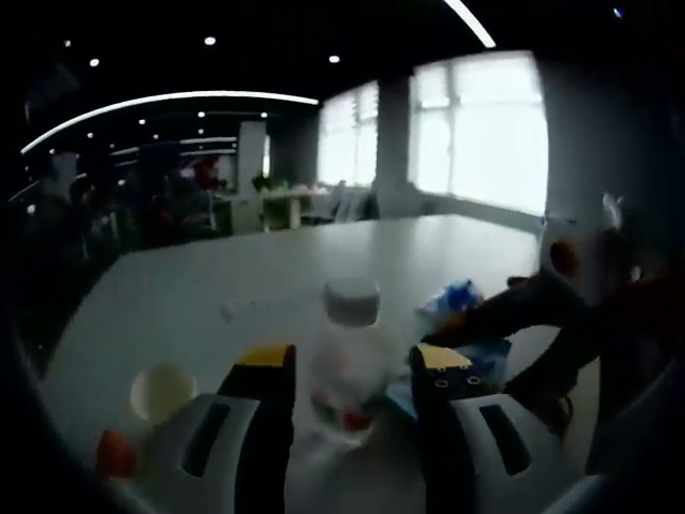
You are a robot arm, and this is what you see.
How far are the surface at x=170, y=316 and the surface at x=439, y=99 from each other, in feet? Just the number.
10.0

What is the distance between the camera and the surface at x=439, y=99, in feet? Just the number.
7.1

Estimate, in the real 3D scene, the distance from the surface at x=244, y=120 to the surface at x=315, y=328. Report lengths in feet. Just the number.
18.7

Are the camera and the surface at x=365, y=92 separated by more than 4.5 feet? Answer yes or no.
yes

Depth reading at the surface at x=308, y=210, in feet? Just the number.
11.0

